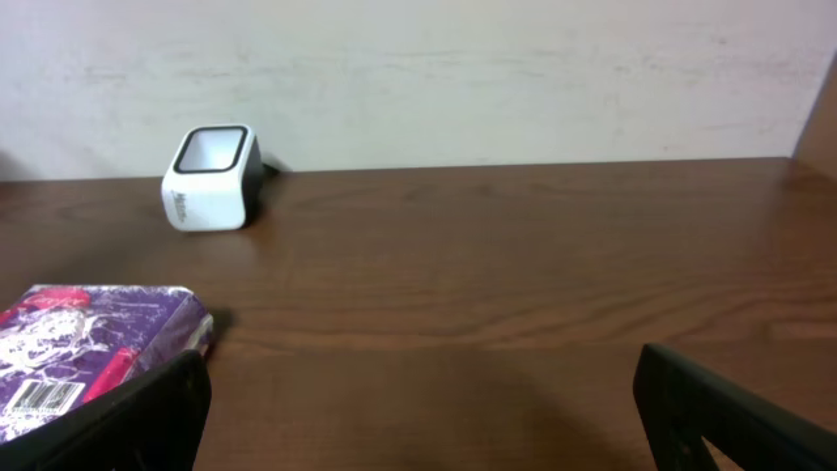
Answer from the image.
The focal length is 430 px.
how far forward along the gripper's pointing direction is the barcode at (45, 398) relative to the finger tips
Roughly 3.7 inches ahead of the tips.
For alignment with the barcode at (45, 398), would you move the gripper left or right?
Hmm, left.
